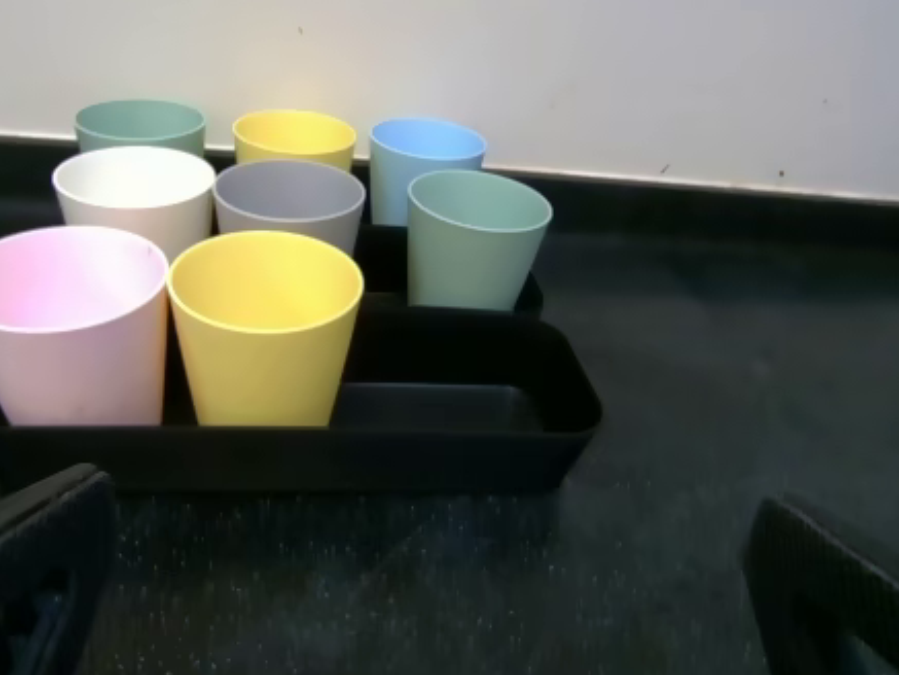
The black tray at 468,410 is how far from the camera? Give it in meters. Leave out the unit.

0.33

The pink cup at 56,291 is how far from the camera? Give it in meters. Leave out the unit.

0.27

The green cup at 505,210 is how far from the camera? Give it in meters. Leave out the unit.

0.37

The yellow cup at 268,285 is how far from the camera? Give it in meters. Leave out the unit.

0.29

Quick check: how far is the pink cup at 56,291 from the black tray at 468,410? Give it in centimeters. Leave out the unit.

19

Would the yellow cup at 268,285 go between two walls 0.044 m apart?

No.

